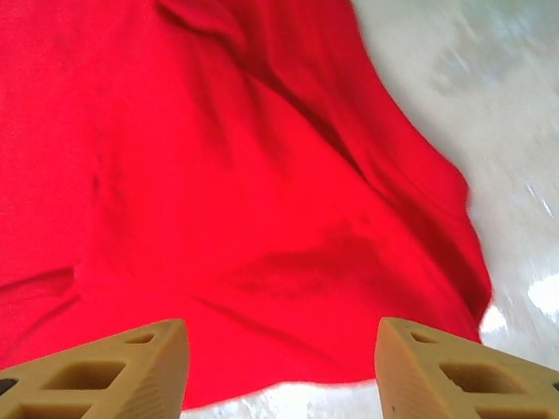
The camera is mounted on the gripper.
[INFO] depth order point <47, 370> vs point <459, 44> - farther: point <459, 44>
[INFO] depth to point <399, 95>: 191 mm
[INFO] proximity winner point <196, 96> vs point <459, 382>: point <459, 382>
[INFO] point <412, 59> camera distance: 185 mm
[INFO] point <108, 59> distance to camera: 239 mm
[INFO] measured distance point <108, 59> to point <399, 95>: 175 mm
